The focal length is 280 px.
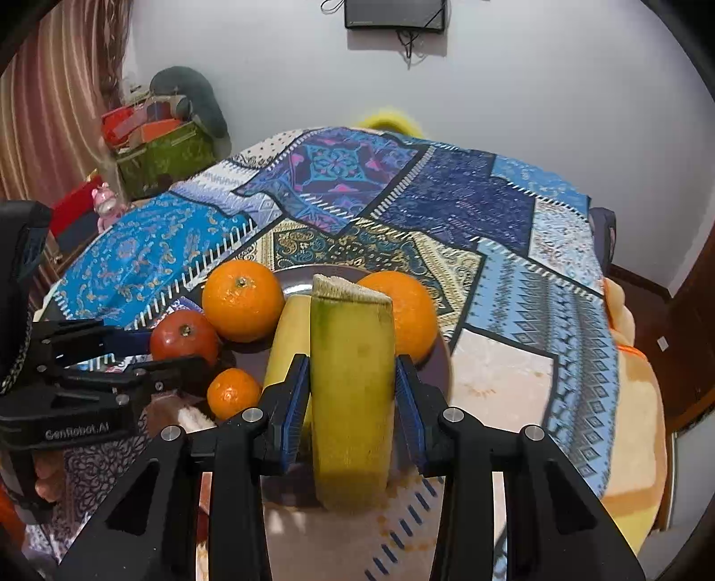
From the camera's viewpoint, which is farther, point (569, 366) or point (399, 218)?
point (399, 218)

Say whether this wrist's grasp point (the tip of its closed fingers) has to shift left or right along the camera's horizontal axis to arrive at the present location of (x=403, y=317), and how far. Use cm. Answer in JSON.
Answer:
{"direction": "right", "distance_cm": 3.0}

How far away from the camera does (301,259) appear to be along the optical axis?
11.18 inches

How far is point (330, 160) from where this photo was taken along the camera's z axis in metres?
0.401

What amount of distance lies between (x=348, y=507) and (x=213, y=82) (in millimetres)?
1698

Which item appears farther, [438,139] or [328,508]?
[438,139]

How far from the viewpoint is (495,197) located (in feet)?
1.120

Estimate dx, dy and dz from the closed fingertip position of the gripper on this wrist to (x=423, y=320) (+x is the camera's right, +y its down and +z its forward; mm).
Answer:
(43, -22, 31)

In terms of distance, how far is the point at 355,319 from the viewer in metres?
0.103

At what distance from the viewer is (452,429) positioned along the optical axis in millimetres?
68

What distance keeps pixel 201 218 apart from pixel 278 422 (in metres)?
0.317

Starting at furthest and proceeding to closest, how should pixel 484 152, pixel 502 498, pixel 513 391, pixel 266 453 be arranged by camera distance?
1. pixel 484 152
2. pixel 513 391
3. pixel 502 498
4. pixel 266 453

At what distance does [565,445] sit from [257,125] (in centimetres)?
157.8

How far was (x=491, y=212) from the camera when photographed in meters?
0.327

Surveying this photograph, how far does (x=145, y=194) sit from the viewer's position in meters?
1.099

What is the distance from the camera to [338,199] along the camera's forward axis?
0.359 meters

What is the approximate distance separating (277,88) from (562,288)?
1.380 meters

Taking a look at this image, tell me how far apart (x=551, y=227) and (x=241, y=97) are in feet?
4.788

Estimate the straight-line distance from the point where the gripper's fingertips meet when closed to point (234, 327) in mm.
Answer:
98

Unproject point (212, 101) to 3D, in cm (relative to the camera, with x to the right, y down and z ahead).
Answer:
(-71.1, -101.6, 104.1)

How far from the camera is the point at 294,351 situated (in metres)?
0.166

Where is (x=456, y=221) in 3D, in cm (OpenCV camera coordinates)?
(13.3, -9.3, 31.8)

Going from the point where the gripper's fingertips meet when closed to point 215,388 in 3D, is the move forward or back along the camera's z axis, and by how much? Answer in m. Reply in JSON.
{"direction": "forward", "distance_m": 0.023}

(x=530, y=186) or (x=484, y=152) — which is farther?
(x=484, y=152)

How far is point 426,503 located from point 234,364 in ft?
0.549

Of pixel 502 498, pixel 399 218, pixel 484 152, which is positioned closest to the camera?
pixel 502 498

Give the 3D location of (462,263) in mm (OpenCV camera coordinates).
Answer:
(119, -34, 274)
